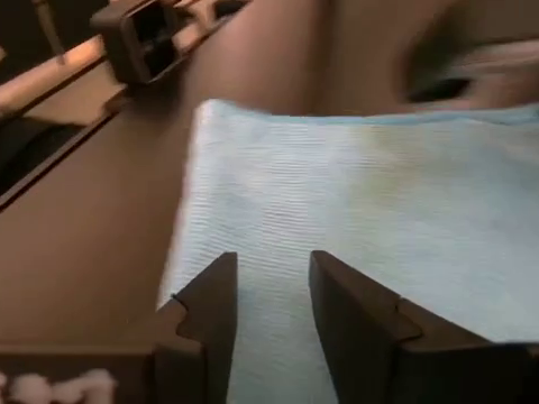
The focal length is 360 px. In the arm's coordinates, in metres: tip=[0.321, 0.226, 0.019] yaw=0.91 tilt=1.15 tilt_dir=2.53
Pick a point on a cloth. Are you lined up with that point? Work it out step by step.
Cloth: at (444, 198)
Going straight down, the gripper lands at: (274, 302)
Offset right in the picture ≈ 0.070 m
Offset up in the picture ≈ 0.038 m
Picture right, in the arm's axes = (cos(yaw), sin(yaw)) = (cos(0.91), sin(0.91)) = (0.614, 0.790)
Picture up, in the arm's axes = (-sin(yaw), cos(yaw)) = (-0.790, 0.614)
Move = offset right × picture right + offset up × picture up = 0.070 × (0.614, 0.790) + 0.038 × (-0.790, 0.614) = (0.013, 0.079) m
Goal = tip + move = (0.321, 0.226) + (0.013, 0.079) = (0.334, 0.305) m
Distance to move = √(0.013² + 0.079²) = 0.080 m
Lined up (within 0.02 m)? 0.080 ≥ 0.02, so no
